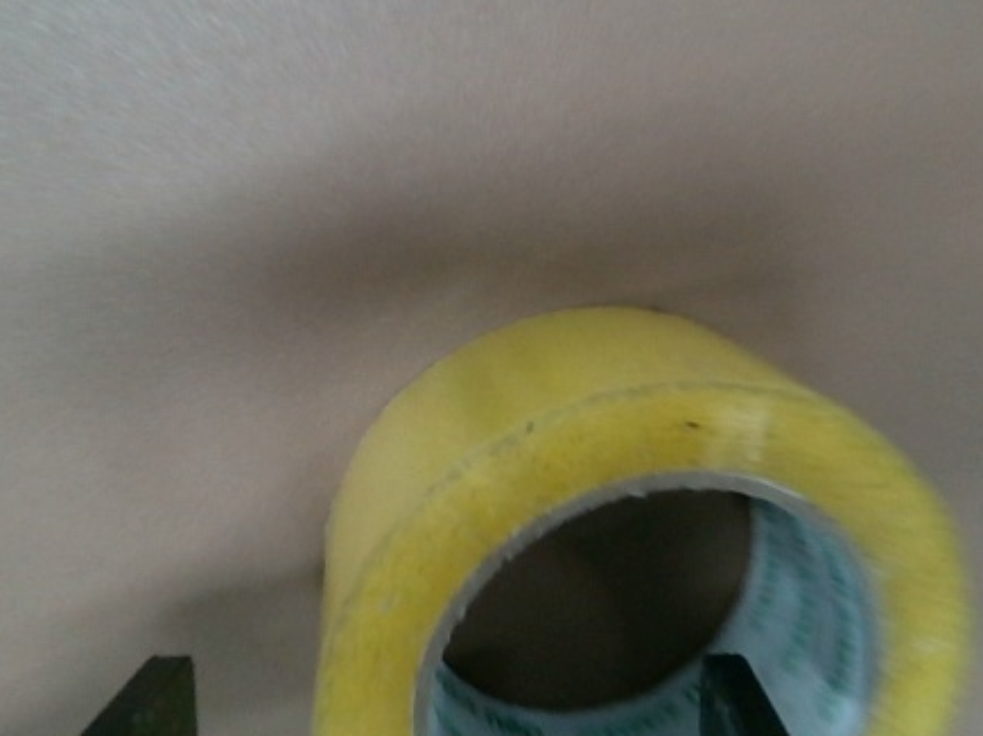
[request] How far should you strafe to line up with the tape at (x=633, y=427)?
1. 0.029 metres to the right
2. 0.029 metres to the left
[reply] 1
